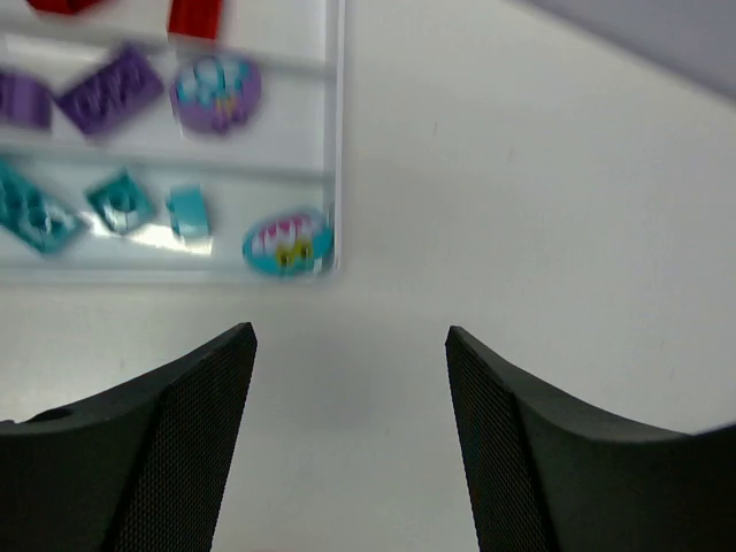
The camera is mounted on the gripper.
The purple studded brick @ [123, 86] would end up on which side, right or left, if the picture were turned through 180°? right
Suppose the photo fades out column by column, beginning on the right. Is the purple studded brick @ [123, 86] gone before the middle of the picture? no
